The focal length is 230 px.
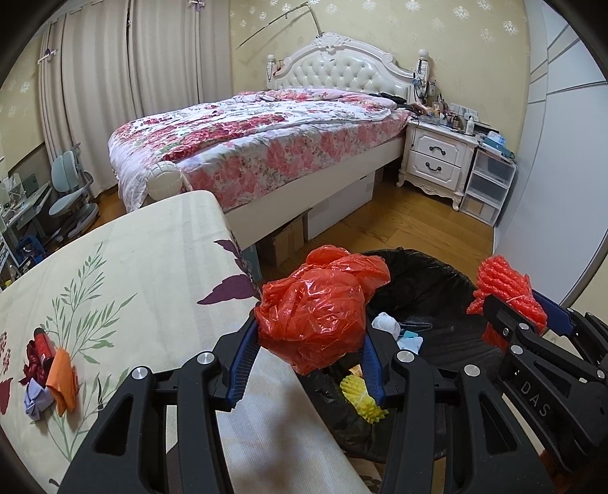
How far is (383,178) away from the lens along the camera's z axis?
179.9 centimetres

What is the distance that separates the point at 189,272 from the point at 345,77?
2.335 meters

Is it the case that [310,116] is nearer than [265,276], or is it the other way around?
[310,116]

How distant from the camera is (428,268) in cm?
30.3

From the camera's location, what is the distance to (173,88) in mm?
1893

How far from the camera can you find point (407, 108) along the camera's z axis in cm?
140.0

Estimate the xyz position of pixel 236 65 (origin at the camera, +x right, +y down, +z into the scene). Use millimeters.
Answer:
(-945, -2592, 2297)

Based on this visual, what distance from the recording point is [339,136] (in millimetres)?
909

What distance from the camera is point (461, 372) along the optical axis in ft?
0.203

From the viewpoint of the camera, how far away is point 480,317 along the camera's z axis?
0.239 m

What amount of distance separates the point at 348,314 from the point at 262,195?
71.1cm

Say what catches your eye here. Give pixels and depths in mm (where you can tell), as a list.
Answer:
- orange scrap [63,376]
- yellow foam net [361,395]
- bed [258,141]: 644 mm
- cream floral cloth [133,274]: 194 mm
- crumpled red plastic bag [319,312]: 93 mm
- black bag [429,277]: 307 mm

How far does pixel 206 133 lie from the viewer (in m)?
0.575

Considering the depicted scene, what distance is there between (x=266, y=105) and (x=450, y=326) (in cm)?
137.8

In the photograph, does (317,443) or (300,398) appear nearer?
(317,443)

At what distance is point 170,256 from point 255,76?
3.280 meters

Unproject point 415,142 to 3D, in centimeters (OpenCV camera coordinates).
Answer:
(79.5, -81.6, 140.2)

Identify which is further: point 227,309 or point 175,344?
point 227,309
